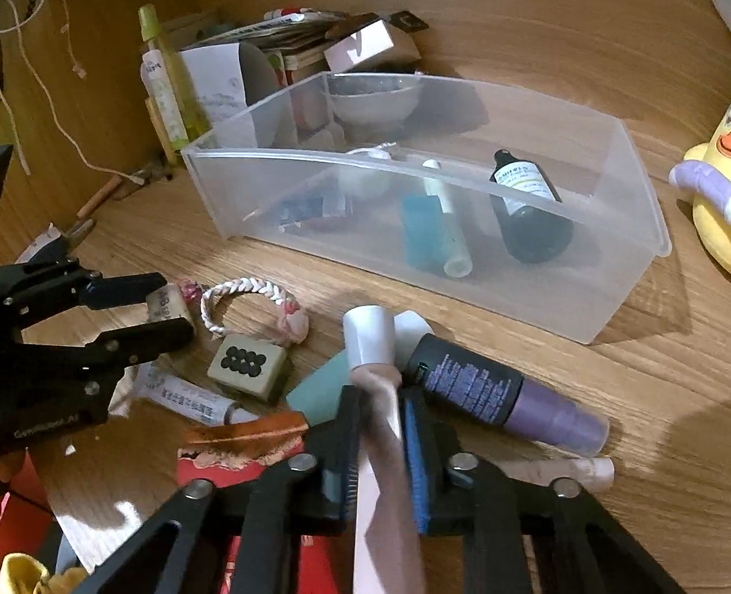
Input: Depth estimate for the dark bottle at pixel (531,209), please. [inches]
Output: 4.2 in.
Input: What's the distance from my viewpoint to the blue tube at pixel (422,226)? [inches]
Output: 5.7 in.
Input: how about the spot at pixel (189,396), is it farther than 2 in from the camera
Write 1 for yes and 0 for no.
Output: 1
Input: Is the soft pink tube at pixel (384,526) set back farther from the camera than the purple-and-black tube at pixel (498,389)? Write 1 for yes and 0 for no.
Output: 0
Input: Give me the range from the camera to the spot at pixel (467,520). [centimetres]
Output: 5.9 cm.
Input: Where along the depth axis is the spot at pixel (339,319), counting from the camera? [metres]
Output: 0.175 m.
